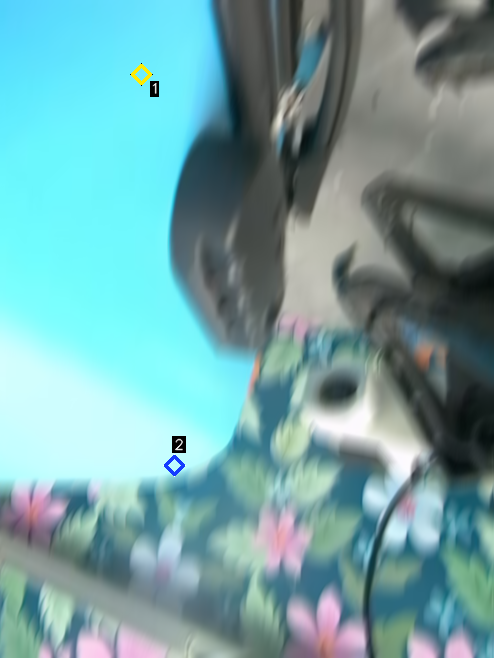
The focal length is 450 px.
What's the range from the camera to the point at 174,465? approximately 167 millimetres
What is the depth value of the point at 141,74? approximately 53 millimetres
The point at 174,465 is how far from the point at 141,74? approximately 138 millimetres
